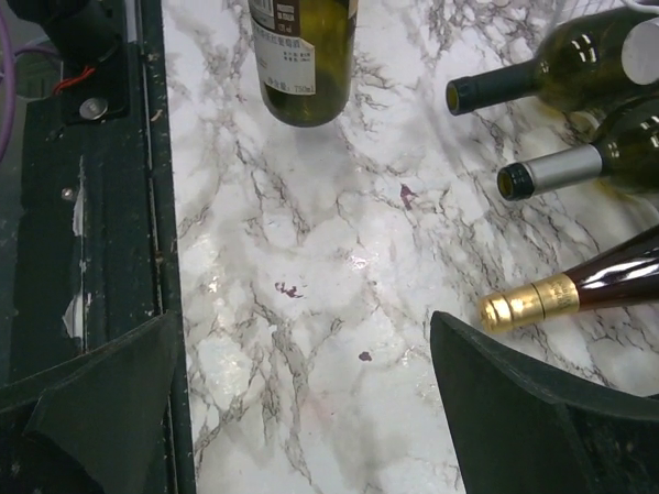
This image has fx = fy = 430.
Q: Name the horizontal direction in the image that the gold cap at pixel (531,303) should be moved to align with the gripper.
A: Left
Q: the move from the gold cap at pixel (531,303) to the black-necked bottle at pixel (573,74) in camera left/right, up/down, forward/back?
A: 2.2 inches right, then 7.1 inches up, then 1.8 inches forward
